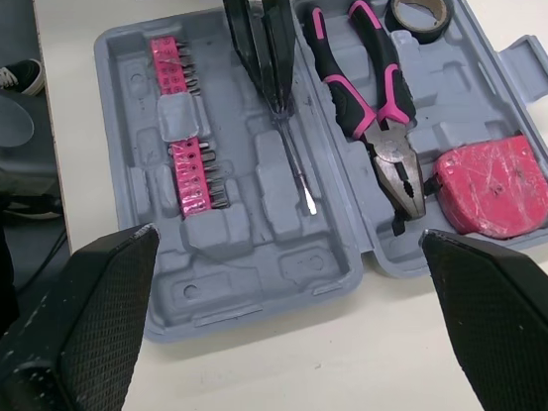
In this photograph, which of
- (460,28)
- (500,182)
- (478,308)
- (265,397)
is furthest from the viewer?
(460,28)

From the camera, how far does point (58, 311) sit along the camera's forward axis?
0.194ft

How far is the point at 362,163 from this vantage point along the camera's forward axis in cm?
23.3

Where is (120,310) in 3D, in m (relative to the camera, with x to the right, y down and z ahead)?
(-0.029, 0.020, 0.073)

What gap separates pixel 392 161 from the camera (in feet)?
0.767

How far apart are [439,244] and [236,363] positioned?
14.6 cm

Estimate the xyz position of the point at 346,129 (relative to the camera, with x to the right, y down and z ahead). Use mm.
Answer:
(44, -47, 241)

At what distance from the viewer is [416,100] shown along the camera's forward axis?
9.91 inches

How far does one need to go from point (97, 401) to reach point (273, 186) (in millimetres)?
170

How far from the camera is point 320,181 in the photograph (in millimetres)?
226

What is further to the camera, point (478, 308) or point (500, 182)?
point (500, 182)

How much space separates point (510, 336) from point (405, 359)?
15.8 cm

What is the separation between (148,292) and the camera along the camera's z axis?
0.301 feet

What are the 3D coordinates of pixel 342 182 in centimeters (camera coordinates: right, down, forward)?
(3.9, -1.3, 22.7)

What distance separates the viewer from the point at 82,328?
0.059 metres

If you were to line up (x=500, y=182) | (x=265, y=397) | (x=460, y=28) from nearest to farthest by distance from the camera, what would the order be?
1. (x=265, y=397)
2. (x=500, y=182)
3. (x=460, y=28)

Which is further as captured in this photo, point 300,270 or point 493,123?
point 493,123

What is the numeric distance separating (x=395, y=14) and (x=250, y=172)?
0.154m

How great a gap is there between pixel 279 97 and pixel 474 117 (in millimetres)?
130

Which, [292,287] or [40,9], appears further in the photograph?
[40,9]

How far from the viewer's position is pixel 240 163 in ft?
0.769

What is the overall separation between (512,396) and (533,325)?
15 millimetres

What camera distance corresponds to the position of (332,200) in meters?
0.222
